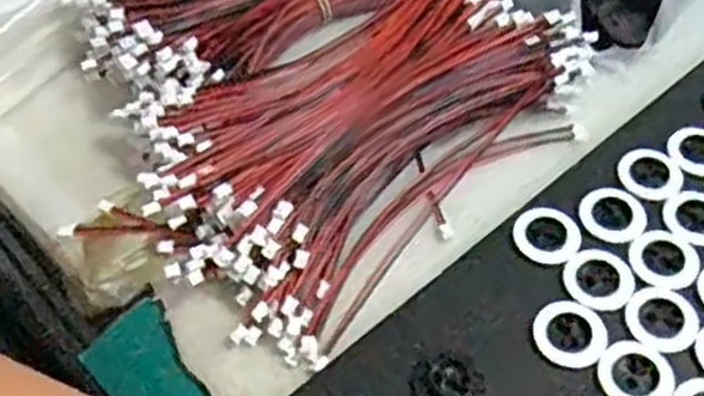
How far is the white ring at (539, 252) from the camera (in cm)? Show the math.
Opposite edges: (511, 235), (581, 235)
Physical span ≈ 3.0 cm
Span in the image = 581 − 511 = 70 px
Focal length ≈ 850 px
Distance = focal length × physical span / span in the image = 850 × 3.0 / 70 = 36.4 cm
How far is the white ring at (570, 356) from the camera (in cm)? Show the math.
Opposite edges: (532, 334), (608, 334)
Physical span ≈ 3.0 cm
Span in the image = 608 − 532 = 76 px
Distance = focal length × physical span / span in the image = 850 × 3.0 / 76 = 33.6 cm
